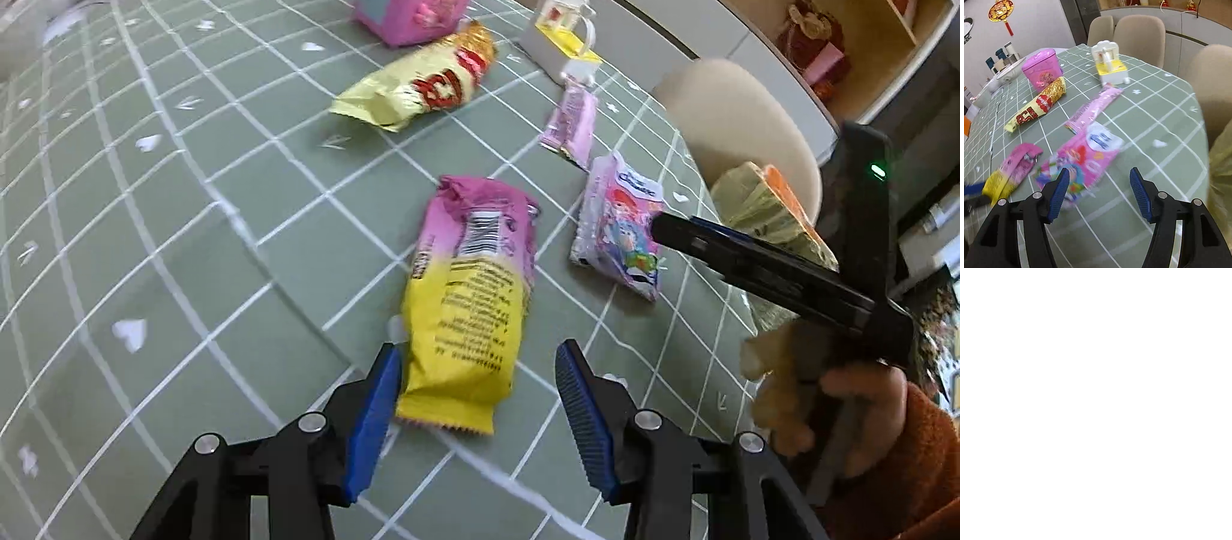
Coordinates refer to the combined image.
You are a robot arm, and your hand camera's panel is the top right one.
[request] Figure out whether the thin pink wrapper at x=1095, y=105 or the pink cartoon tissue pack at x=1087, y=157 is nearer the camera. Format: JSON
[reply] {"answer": "pink cartoon tissue pack"}
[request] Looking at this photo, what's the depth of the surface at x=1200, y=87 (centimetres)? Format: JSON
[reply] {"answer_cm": 63.8}
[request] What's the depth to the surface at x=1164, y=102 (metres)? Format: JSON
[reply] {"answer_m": 0.186}
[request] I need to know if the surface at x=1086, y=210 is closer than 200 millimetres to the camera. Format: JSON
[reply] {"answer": true}
